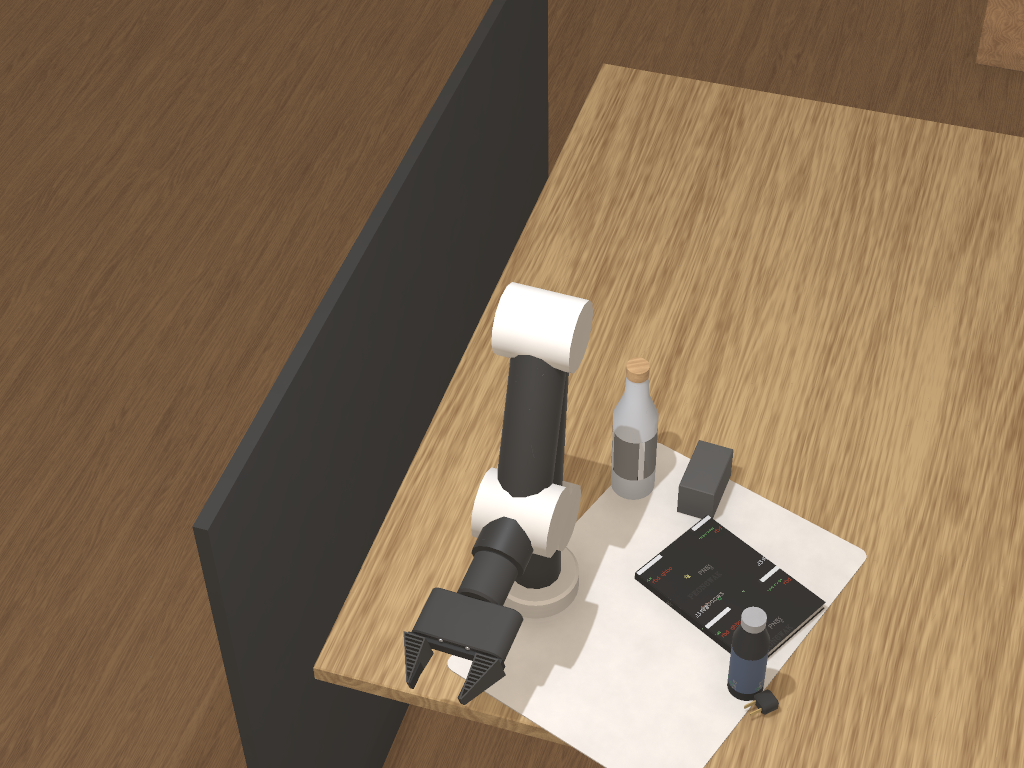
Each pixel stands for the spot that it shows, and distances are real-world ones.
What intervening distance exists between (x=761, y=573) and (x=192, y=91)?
2.609m

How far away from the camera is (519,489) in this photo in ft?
6.898

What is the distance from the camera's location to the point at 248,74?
4.563 metres

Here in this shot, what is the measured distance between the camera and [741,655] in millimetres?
2191

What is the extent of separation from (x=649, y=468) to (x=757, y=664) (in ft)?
1.160

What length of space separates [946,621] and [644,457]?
1.454 feet

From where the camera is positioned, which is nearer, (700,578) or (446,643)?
(446,643)

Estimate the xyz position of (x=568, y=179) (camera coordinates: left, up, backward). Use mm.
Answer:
(-92, 333, -2961)

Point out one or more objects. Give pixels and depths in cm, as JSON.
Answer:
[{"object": "block", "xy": [705, 480], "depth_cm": 242.9}]

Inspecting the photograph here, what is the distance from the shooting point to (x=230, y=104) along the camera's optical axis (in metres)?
4.479

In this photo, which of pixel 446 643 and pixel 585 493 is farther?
pixel 585 493

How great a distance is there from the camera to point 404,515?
8.115ft

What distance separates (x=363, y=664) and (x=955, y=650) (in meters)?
0.751

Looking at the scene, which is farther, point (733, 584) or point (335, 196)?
point (335, 196)

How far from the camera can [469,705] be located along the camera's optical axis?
7.410ft

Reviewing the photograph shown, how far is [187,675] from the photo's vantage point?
330.2cm

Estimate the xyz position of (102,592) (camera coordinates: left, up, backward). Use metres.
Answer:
(0.775, -0.394, -3.437)

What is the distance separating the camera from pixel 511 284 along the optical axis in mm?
2086
